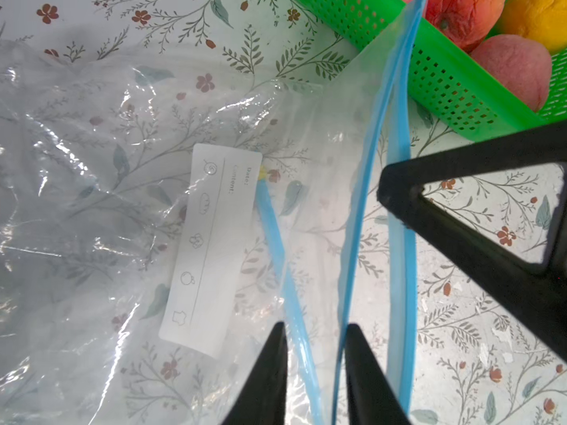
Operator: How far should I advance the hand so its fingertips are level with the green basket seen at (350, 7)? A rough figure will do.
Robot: about 19 centimetres
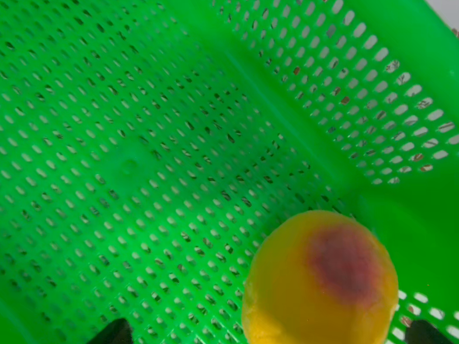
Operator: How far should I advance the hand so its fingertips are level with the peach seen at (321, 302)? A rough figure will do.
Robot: about 2 centimetres
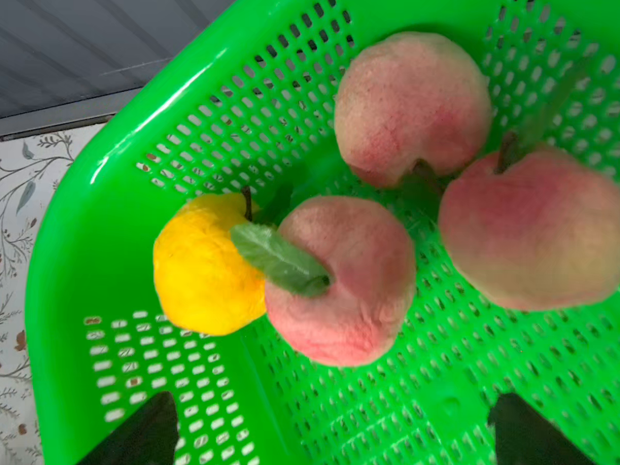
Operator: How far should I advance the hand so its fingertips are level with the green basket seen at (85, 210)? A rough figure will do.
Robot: about 8 centimetres
